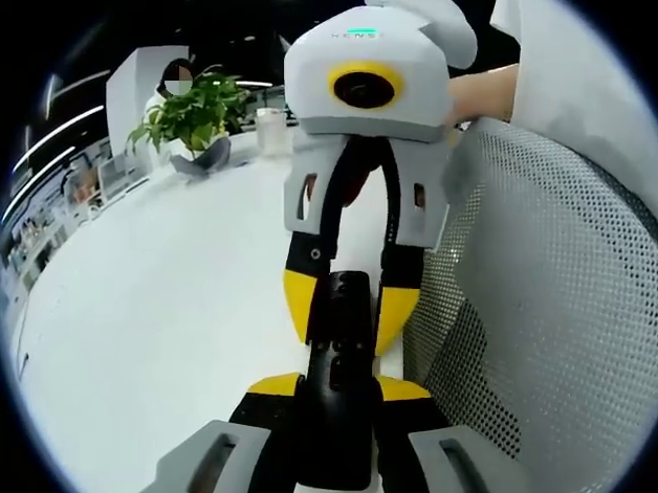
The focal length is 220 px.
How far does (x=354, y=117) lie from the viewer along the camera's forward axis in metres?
0.093

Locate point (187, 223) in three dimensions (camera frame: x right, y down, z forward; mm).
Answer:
(-227, -42, 300)

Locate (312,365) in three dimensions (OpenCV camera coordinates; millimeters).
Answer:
(-11, 74, 124)

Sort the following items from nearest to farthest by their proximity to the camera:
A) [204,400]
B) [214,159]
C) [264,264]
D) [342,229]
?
1. [204,400]
2. [264,264]
3. [342,229]
4. [214,159]

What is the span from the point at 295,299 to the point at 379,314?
0.174 feet

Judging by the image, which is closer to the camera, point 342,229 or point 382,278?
point 382,278

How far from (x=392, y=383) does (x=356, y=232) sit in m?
0.183

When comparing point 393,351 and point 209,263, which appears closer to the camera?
point 393,351

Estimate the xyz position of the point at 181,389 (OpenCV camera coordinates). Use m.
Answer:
(-0.109, 0.099, 0.107)

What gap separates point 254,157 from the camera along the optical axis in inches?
23.72

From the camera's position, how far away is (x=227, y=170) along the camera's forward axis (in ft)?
1.722

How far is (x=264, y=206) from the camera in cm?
31.9

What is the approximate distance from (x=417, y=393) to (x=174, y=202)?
51.2 centimetres

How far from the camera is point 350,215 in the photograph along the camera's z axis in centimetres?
28.7

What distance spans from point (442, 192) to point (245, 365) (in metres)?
0.166

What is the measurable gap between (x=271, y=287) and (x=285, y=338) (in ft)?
0.178

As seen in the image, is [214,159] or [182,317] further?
[214,159]

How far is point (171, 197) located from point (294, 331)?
1.562 ft

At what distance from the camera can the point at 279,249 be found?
0.232 meters

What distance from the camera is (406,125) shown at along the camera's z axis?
3.53 inches

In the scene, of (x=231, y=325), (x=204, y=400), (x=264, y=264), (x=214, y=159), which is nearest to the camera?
(x=204, y=400)

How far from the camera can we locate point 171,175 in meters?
0.626

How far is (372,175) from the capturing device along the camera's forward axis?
419 millimetres
